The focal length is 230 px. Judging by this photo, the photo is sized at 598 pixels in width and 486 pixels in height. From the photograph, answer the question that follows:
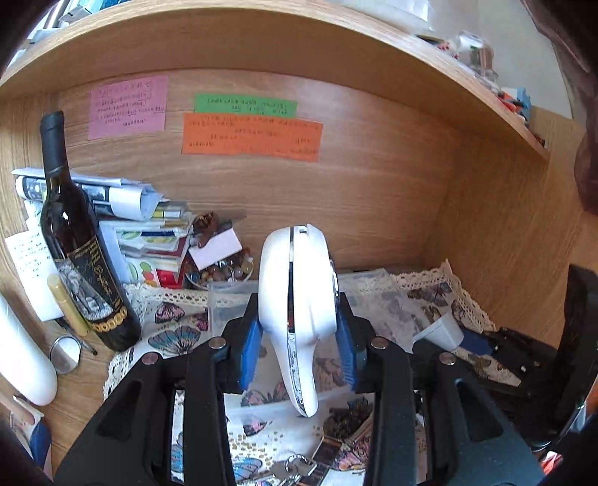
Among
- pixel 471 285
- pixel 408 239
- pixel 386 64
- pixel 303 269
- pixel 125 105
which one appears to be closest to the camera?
pixel 303 269

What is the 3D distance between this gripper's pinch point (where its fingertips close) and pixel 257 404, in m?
0.167

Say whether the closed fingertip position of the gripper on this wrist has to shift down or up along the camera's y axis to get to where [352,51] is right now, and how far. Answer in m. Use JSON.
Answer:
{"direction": "up", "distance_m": 0.176}

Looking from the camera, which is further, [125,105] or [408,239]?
[408,239]

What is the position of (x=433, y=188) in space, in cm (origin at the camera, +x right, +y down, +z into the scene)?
(28.6, -11.3, 42.0)

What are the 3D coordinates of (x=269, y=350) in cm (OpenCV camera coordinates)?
(-3.8, 14.0, 27.1)

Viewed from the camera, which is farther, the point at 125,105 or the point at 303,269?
the point at 125,105

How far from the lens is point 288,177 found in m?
0.350

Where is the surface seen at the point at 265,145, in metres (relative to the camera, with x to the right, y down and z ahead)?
(-0.049, -0.141, 0.315)

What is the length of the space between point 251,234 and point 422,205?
35.3 centimetres

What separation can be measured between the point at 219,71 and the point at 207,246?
0.246 metres

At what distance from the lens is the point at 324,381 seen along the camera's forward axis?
241 mm

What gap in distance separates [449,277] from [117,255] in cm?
57.2

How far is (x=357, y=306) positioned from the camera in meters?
0.363

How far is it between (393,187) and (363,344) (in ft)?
1.267

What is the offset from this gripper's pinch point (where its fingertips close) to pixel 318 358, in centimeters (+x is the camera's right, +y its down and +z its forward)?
(2.5, 11.7, 14.0)

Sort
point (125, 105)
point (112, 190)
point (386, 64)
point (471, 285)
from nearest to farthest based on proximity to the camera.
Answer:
point (386, 64) < point (112, 190) < point (125, 105) < point (471, 285)

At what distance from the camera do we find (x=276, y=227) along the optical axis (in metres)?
0.390

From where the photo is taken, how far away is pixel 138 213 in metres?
0.207

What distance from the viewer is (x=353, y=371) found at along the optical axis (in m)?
0.070

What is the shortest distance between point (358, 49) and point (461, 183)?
1.323 ft

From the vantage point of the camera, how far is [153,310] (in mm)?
265

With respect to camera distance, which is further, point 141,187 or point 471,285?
point 471,285

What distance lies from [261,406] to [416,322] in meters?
0.283

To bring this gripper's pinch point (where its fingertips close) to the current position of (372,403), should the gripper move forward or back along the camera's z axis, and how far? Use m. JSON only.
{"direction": "forward", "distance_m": 0.086}

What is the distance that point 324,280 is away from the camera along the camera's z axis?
4.01 inches

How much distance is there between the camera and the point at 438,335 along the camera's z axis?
0.444 ft
